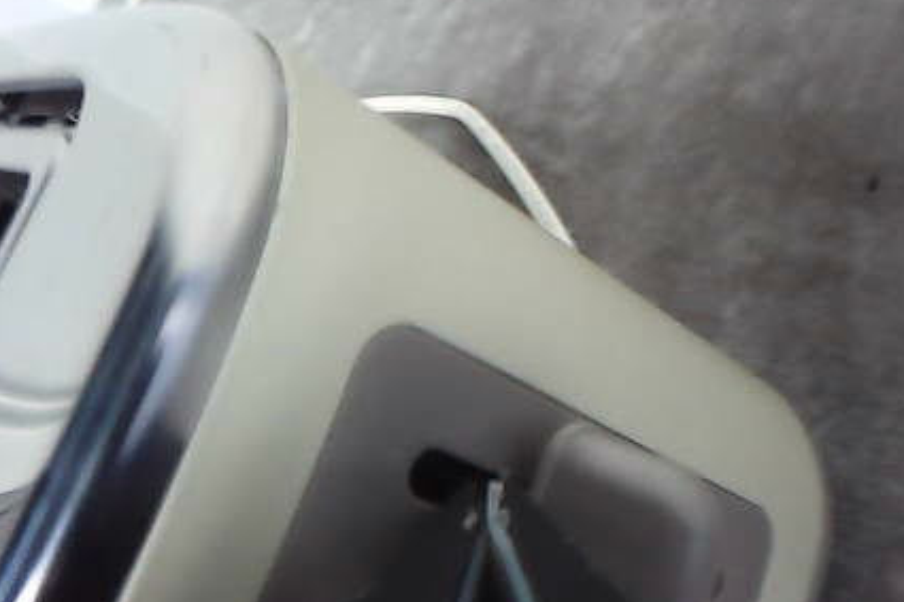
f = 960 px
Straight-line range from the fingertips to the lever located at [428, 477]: 0.015 metres.
